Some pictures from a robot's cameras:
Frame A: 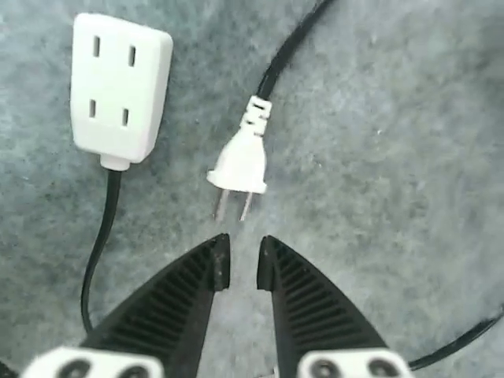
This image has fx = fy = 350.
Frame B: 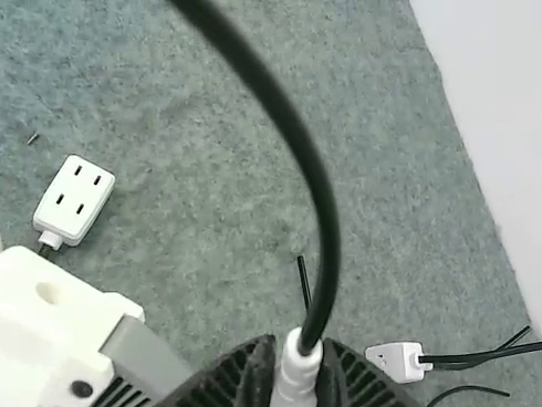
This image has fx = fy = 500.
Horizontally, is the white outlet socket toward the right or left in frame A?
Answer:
left
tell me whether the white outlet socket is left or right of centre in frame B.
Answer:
left
